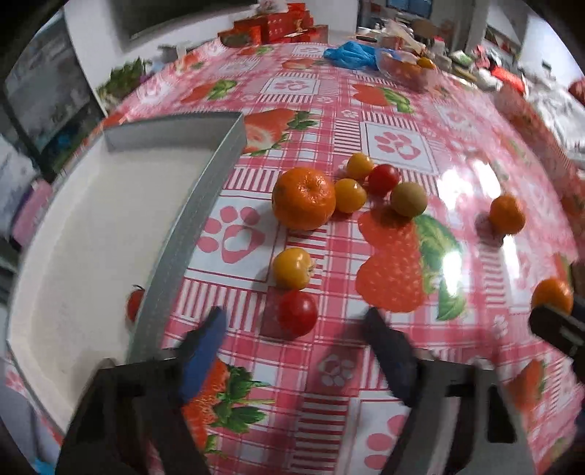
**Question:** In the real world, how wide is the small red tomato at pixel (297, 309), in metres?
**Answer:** 0.02 metres

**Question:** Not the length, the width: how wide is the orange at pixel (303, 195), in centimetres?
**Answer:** 4 centimetres

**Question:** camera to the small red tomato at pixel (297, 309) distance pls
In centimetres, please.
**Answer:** 11 centimetres

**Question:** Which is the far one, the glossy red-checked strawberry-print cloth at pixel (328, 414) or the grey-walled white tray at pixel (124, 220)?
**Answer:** The grey-walled white tray

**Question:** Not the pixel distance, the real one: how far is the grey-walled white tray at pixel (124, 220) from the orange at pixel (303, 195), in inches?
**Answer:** 6 inches

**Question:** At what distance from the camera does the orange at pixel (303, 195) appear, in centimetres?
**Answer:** 12 centimetres

